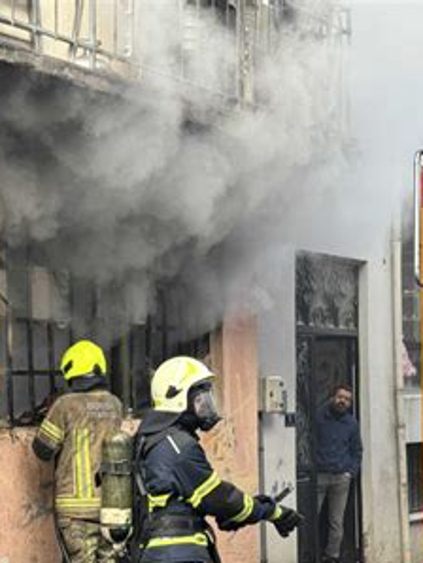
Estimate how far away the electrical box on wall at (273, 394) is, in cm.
979.7
